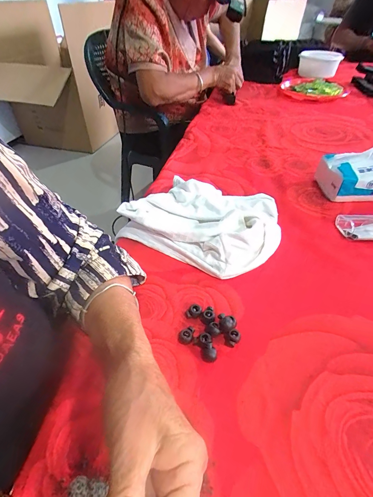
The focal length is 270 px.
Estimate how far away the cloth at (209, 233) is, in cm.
42.9
